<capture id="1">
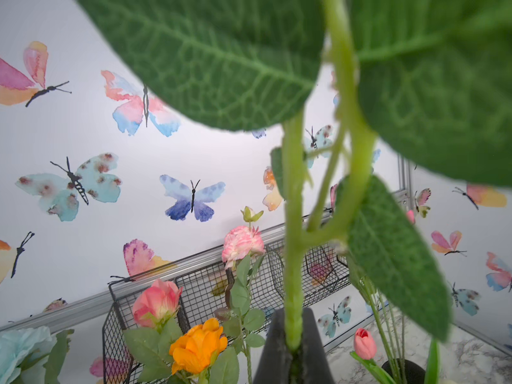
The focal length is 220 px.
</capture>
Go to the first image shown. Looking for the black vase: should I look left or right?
Right
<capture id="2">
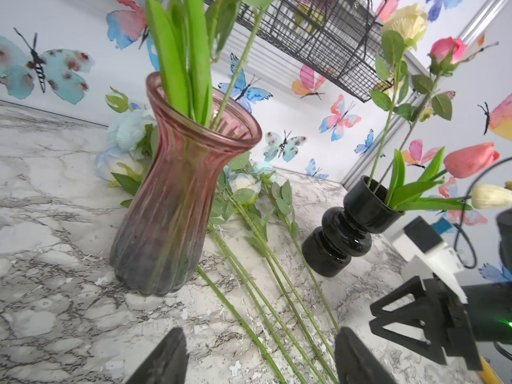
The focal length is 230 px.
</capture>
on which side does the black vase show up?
Right
